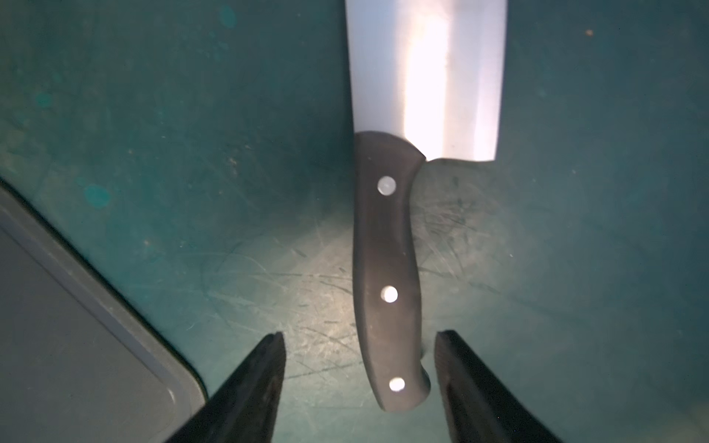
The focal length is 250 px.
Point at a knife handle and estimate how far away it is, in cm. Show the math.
Pixel: (390, 160)
Endpoints: (387, 133), (393, 410)
Size in pixels = √((393 - 387)² + (410 - 133)²) = 277 px
Actual size ≈ 12.4 cm
Depth = focal length × actual size / size in pixels = 250 × 12.4 / 277 = 11.2 cm
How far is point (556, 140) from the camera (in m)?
0.118
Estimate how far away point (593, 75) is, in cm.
11.1
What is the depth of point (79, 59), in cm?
11.5
